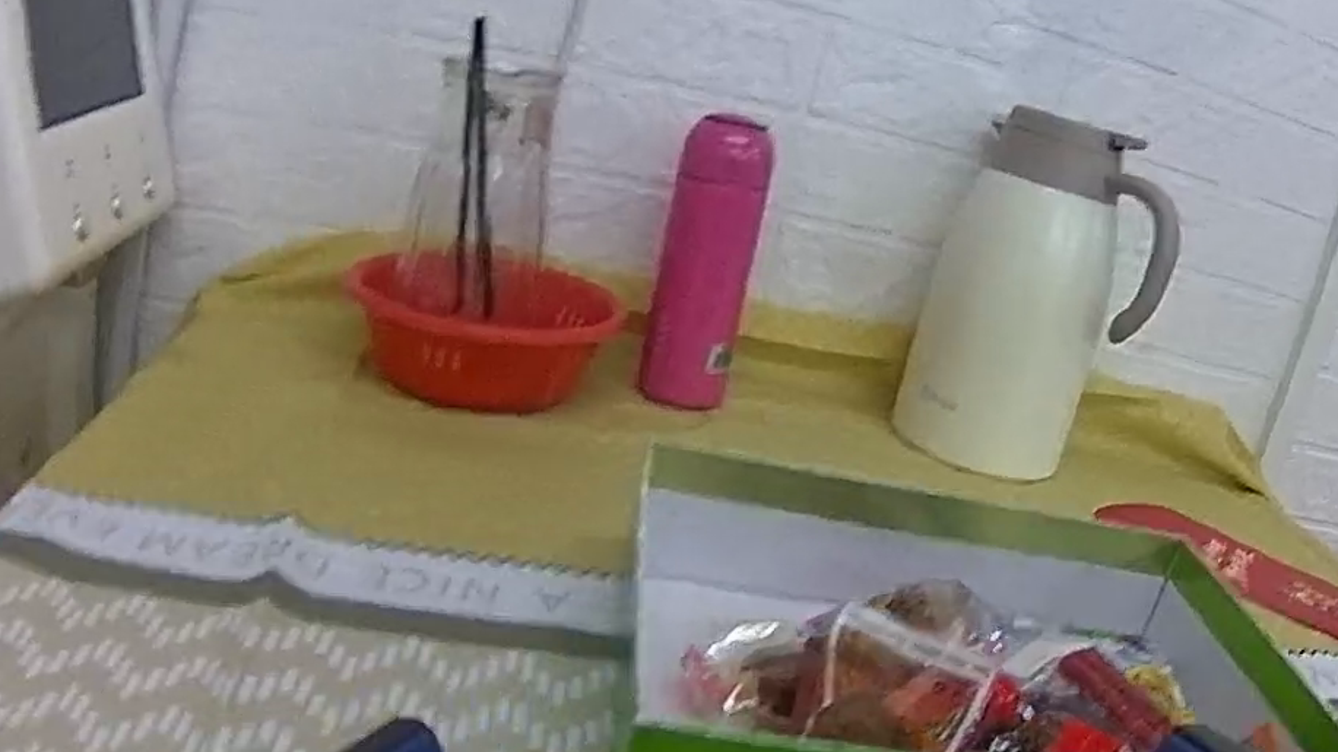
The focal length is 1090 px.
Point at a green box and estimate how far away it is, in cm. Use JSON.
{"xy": [738, 541], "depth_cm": 50.3}
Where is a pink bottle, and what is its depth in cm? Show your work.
Position in the image: (729, 152)
Edge pixels: (674, 406), (736, 115)
Apparent span = sqrt((736 - 674)^2 + (406 - 115)^2) = 298 px
Real span: about 20.0 cm
Depth = focal length * real span / apparent span = 1090 * 20.0 / 298 = 73.2 cm
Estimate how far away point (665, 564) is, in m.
0.504
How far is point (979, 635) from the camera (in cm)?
44.6
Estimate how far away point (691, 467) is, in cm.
48.7
